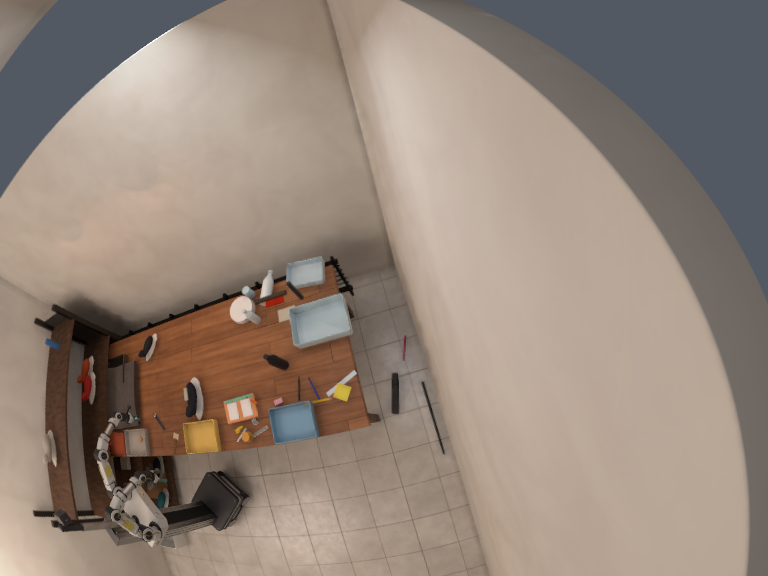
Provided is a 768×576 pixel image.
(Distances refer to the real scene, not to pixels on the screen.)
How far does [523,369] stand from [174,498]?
3.551 meters

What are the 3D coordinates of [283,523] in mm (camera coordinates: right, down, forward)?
(-869, 2037, 2018)

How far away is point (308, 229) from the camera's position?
214.2 centimetres

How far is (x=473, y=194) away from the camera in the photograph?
27.9cm

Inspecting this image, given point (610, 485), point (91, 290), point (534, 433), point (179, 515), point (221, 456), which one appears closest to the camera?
point (610, 485)

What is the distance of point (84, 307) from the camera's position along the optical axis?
197.2 cm

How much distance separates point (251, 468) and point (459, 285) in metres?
2.753

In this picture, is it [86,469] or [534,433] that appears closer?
[534,433]

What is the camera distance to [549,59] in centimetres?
14.0

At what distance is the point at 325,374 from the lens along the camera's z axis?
176.7cm

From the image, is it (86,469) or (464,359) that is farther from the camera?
(86,469)

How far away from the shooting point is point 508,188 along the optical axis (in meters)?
0.203

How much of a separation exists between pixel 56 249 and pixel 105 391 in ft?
4.249

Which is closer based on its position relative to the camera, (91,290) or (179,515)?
(179,515)

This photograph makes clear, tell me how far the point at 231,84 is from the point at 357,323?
2110 millimetres

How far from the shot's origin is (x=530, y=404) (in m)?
0.277

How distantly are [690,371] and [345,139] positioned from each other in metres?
1.739

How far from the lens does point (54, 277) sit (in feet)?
4.954

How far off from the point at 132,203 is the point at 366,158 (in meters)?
1.488

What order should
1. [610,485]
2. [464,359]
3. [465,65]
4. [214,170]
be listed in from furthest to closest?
1. [214,170]
2. [464,359]
3. [465,65]
4. [610,485]

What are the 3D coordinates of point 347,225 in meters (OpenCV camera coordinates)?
(-0.269, -0.460, 2.224)

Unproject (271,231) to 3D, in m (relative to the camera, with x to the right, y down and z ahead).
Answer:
(-0.792, -0.398, 2.044)

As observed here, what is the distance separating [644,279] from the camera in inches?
3.80
